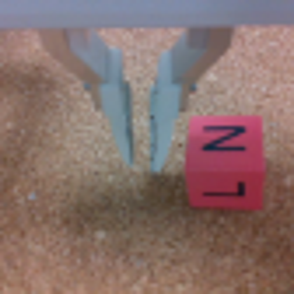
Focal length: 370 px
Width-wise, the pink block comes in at 1.3 inches.
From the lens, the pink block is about 6.5 inches away.
